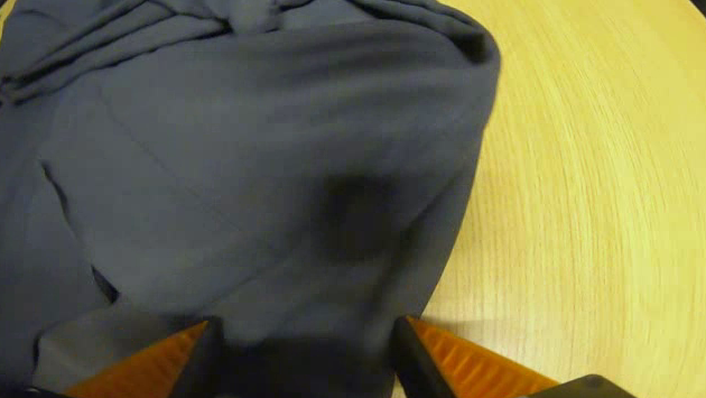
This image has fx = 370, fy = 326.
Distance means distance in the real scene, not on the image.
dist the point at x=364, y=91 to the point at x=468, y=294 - 0.11 metres
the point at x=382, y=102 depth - 0.16 metres
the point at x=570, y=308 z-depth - 0.14 metres
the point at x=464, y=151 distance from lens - 0.16 metres
